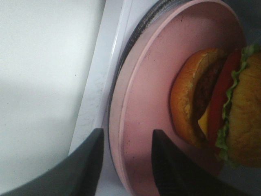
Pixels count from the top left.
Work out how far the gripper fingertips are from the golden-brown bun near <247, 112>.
Distance is 7.9 cm.

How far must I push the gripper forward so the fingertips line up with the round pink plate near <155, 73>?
The round pink plate near <155, 73>: 7.0 cm.

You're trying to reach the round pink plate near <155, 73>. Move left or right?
Going by the photo, right.

